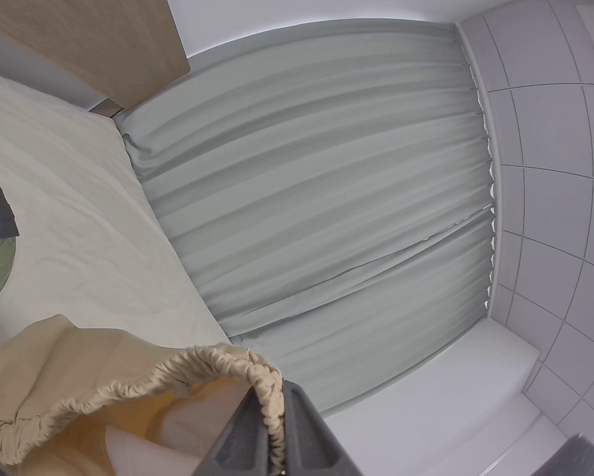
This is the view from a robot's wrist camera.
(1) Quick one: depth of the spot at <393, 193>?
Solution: 1.4 m
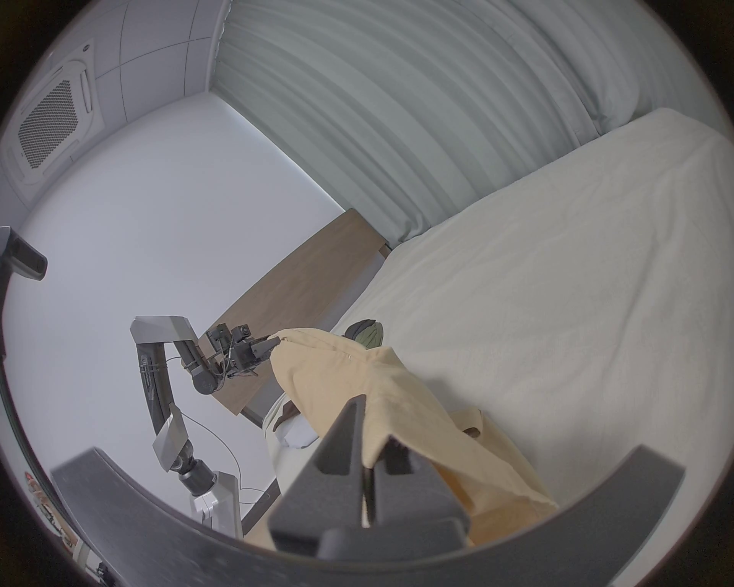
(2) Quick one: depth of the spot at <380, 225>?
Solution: 1.4 m
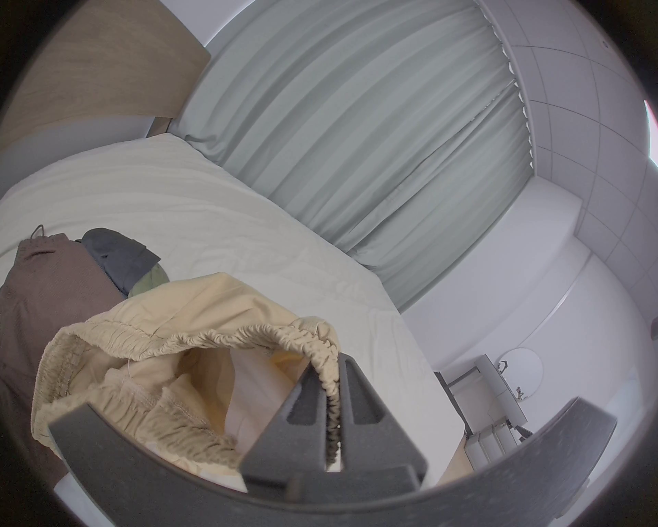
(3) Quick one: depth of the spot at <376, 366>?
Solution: 0.6 m
